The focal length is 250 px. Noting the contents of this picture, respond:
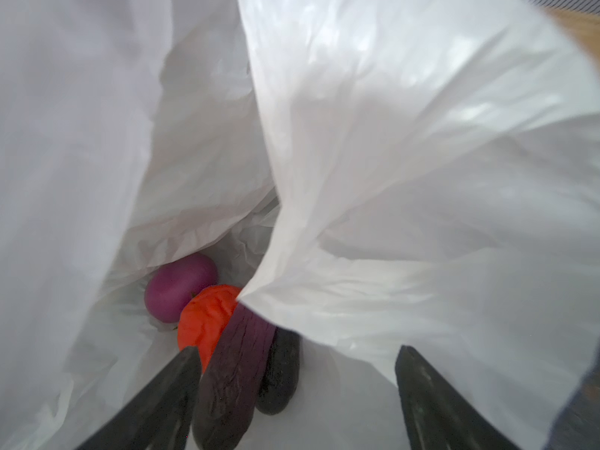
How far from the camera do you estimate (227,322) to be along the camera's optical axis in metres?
0.217

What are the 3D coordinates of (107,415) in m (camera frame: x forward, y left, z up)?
(0.251, 0.190, -0.175)

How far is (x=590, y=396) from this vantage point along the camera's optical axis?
8.67 inches

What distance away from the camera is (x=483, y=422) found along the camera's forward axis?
63 mm

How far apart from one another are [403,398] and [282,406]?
165mm

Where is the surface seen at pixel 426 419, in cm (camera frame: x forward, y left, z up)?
(7.8, -3.8, -5.4)

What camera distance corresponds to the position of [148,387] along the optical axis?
71 millimetres

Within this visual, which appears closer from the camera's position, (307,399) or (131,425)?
(131,425)

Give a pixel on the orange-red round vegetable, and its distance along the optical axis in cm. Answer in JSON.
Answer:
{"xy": [205, 323], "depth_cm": 22.7}

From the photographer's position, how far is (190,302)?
25.1 cm

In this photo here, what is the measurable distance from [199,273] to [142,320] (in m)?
0.097

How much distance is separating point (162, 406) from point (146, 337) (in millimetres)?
263

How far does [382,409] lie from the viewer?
0.229 m

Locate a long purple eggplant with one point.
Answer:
(233, 370)

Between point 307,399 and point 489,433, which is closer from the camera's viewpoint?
point 489,433

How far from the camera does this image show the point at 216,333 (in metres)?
0.220

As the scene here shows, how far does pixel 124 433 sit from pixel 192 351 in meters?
0.033

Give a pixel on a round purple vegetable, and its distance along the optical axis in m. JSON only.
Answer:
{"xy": [179, 287], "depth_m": 0.262}

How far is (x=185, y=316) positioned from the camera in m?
0.239
